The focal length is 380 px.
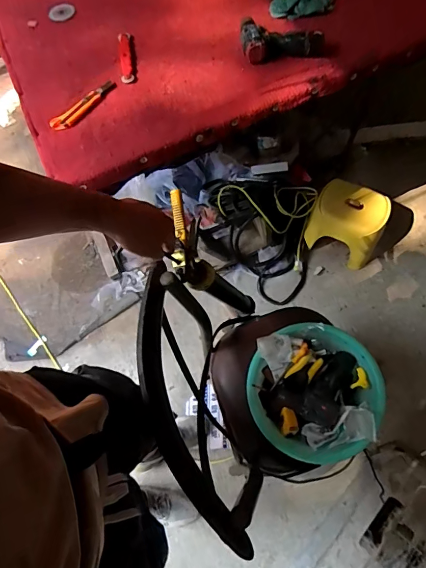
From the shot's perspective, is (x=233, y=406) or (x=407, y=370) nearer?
(x=233, y=406)

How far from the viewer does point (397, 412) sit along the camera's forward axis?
1409 millimetres

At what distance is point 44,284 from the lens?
168.2cm

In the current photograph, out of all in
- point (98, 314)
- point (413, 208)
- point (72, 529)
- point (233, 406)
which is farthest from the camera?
point (413, 208)

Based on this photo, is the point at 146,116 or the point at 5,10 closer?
the point at 146,116

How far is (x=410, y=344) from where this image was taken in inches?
58.99

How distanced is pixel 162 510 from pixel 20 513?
105.3cm

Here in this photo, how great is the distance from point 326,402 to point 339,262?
91.1 cm

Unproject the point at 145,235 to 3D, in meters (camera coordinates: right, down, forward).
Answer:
(-0.098, -0.071, 0.561)

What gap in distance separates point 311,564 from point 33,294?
1446mm

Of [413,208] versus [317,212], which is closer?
[317,212]

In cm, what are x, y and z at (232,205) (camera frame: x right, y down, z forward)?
(7.9, -31.8, 154.4)

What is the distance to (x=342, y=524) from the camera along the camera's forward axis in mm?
1229

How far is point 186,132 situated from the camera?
912mm

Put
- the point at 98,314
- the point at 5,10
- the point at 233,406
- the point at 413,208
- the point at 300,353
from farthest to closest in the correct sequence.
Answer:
the point at 413,208 → the point at 98,314 → the point at 5,10 → the point at 233,406 → the point at 300,353

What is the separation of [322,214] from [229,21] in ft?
2.537

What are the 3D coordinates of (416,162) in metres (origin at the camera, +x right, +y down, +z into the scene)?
(0.987, -0.591, 1.859)

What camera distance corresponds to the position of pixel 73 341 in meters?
1.564

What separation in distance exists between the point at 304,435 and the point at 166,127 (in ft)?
2.599

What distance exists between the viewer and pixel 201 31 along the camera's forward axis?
3.529 feet

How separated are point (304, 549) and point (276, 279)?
96.1 cm

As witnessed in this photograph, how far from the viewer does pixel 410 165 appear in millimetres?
1862

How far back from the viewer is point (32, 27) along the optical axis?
1.123m
